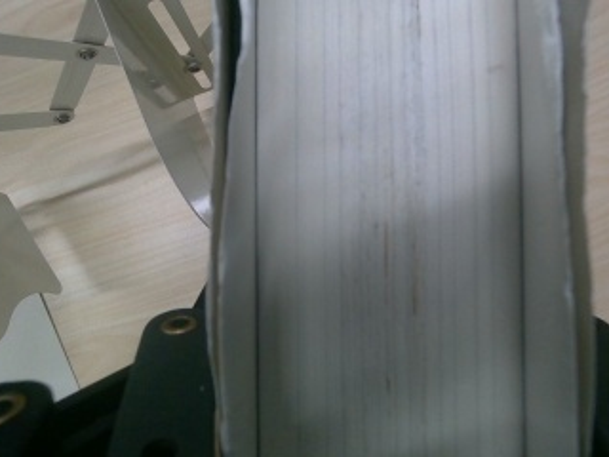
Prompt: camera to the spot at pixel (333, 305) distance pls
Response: 2.4 inches

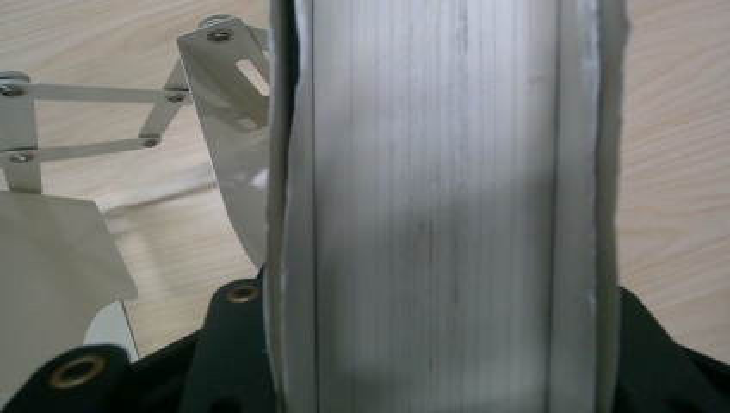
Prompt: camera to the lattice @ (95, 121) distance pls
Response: 11.2 inches

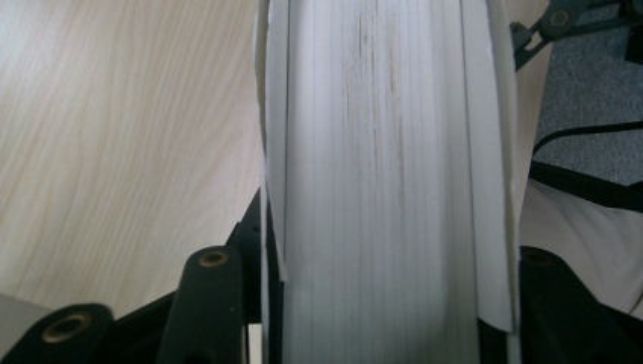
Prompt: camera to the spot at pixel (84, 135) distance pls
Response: 10.9 inches

